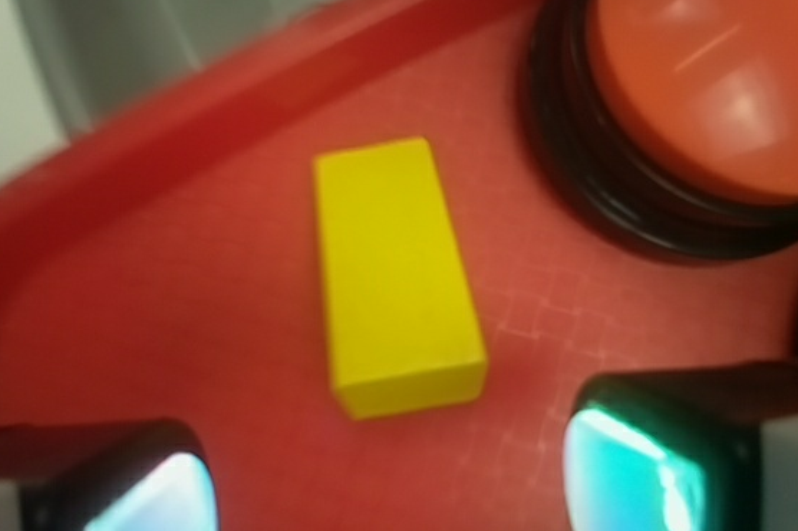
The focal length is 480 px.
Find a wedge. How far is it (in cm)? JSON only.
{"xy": [395, 279], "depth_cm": 9.7}
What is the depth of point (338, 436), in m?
0.112
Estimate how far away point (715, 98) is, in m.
0.086
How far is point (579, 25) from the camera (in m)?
0.099
